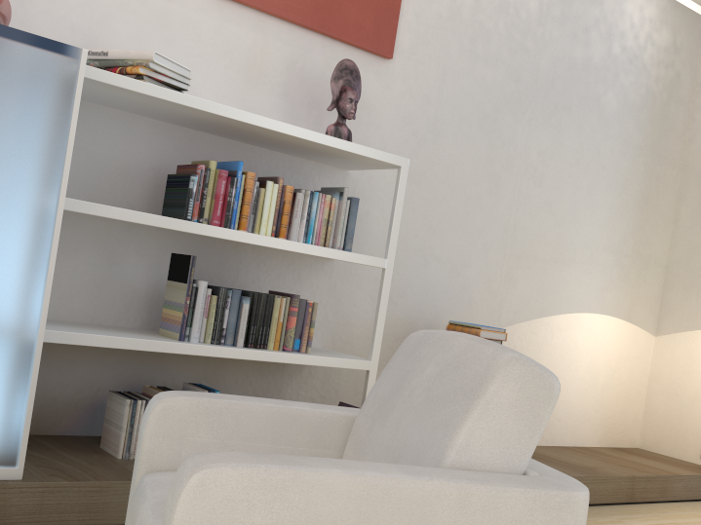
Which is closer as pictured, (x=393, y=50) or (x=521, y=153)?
(x=393, y=50)

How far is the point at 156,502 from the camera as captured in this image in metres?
1.96

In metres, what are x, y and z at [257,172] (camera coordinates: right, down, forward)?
(-0.42, -0.41, 3.98)

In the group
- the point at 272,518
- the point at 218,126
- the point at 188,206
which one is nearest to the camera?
the point at 272,518

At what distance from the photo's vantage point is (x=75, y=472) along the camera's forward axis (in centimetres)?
294

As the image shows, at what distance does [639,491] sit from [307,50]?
297cm

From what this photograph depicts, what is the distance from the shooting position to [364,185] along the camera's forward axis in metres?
4.36

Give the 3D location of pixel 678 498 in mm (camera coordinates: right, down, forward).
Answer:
(1915, 1379, 4993)

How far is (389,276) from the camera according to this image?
3900mm

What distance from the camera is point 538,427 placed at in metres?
1.92

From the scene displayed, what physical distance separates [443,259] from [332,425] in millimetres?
2382

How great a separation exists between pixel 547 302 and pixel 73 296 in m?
2.91

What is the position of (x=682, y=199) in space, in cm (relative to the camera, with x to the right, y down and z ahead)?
(229, -43, 596)

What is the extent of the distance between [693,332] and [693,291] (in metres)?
0.28

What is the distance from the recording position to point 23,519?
2.73 metres

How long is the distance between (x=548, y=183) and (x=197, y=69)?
235 centimetres

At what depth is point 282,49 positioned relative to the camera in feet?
13.2

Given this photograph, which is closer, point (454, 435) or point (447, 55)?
point (454, 435)

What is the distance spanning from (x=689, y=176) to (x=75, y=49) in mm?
4498

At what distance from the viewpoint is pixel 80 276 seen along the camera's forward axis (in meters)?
3.52

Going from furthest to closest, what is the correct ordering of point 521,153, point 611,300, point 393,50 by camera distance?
point 611,300 → point 521,153 → point 393,50

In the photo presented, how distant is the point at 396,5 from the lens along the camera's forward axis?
14.3 feet

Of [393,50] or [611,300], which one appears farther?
[611,300]
